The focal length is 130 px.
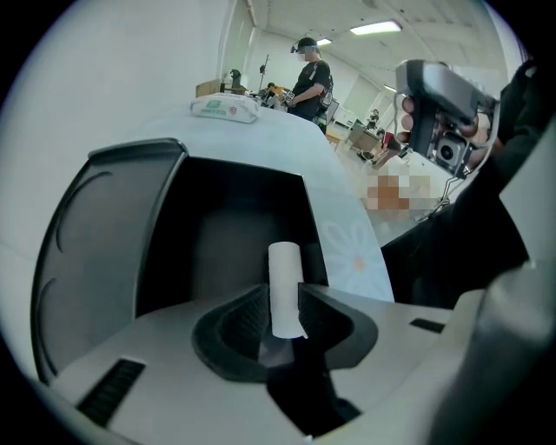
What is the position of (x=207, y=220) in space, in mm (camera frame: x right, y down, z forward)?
(-88, 0, 147)

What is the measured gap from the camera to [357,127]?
241.5cm

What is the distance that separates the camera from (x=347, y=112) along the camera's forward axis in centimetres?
255.5

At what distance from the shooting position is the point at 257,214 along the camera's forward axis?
0.170 meters

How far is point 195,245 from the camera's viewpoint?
12.9cm

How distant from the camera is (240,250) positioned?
0.142 m

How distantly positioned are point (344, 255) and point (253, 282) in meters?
0.131

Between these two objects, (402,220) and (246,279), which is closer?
(246,279)

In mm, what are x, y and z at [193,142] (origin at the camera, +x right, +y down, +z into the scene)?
(-175, -156, 214)

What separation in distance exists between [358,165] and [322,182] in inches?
106.55

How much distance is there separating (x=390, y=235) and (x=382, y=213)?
359 millimetres

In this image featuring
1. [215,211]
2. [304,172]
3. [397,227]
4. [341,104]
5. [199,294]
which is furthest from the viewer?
[341,104]

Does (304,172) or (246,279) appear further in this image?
(304,172)

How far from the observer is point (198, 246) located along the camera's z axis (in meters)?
0.130

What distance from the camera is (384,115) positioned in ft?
6.923

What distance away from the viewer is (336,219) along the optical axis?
0.208m

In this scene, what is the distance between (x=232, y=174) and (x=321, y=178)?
18.4 centimetres

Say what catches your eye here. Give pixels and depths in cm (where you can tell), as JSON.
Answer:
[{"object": "person", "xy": [308, 78]}, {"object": "small white roll", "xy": [285, 282]}, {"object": "box", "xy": [221, 240], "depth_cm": 14.1}]
